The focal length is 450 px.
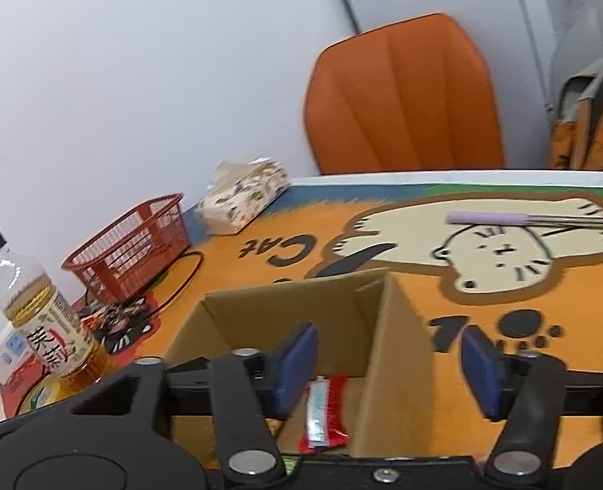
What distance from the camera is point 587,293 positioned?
0.991ft

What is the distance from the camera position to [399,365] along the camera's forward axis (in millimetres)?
238

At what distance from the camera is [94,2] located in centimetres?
73.7

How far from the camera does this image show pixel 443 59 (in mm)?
956

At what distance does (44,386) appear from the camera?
0.453m

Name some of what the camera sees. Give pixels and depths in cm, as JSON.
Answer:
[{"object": "purple-handled stick", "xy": [555, 222], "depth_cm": 38.1}, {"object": "red snack packet", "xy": [325, 412], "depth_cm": 29.8}, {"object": "orange chair", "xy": [404, 98], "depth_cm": 106.3}]

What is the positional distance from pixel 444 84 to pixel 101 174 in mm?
783

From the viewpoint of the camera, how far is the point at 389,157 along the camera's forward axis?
3.684ft

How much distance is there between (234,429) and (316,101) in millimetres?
1101

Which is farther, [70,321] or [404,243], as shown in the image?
[404,243]

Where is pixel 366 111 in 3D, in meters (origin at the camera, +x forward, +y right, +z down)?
(1.098, 0.158, -0.337)

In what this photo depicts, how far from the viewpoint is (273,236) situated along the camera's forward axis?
632mm

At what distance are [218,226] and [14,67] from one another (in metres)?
0.498

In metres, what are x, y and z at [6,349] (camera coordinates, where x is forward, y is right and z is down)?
(0.630, -0.507, 0.177)

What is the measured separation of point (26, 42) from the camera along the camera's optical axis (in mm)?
664

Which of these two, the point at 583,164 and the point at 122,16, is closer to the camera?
the point at 583,164

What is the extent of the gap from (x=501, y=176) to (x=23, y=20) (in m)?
0.857

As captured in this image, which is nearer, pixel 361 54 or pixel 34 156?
pixel 34 156
